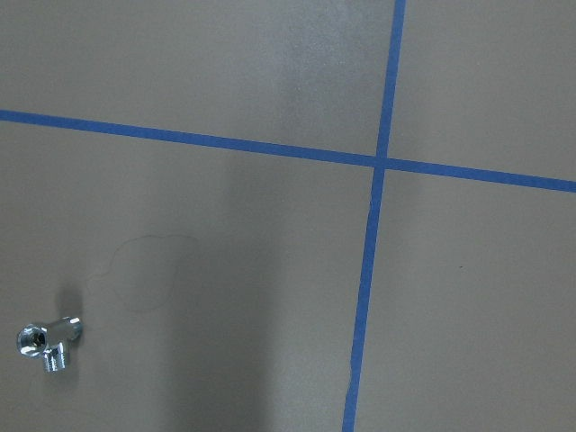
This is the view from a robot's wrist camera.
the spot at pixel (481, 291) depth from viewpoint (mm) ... 372
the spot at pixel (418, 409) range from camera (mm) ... 365
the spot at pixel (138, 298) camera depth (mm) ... 376
